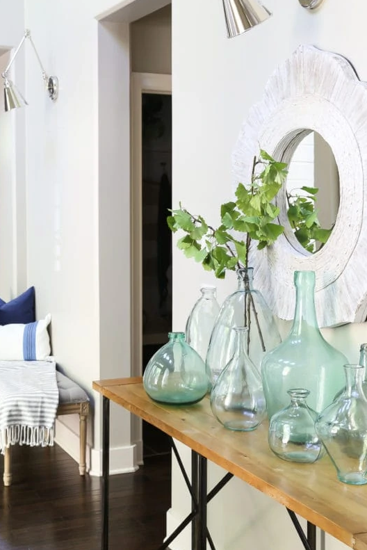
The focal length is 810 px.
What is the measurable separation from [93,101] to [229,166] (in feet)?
5.03

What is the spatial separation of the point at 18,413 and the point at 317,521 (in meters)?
2.66

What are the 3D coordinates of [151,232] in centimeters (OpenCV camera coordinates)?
(-22, -29, 555)

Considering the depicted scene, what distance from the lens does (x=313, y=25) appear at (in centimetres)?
234

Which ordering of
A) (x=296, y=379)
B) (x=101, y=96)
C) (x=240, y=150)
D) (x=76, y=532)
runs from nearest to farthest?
1. (x=296, y=379)
2. (x=240, y=150)
3. (x=76, y=532)
4. (x=101, y=96)

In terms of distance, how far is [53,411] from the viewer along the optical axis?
408 cm

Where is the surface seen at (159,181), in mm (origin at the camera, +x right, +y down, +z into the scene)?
(-165, -645, 5570)

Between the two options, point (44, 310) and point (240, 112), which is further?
point (44, 310)

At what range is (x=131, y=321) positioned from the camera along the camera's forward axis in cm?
445

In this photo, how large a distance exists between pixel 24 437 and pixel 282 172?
239cm

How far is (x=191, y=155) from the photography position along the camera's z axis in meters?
3.11

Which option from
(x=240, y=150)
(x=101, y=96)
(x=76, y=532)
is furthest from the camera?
(x=101, y=96)

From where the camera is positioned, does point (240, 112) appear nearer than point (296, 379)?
No

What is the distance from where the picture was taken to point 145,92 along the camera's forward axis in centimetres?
453

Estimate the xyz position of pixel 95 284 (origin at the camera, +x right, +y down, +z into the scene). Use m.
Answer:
(-0.45, 0.05, 4.20)

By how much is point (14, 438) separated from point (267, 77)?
2.37 metres

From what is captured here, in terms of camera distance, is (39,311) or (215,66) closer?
(215,66)

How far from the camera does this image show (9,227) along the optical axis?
218 inches

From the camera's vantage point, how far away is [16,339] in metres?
4.88

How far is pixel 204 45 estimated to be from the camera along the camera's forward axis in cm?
298

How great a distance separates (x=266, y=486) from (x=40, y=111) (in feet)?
12.1

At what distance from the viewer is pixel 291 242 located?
96.8 inches

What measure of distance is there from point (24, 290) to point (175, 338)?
3.09m
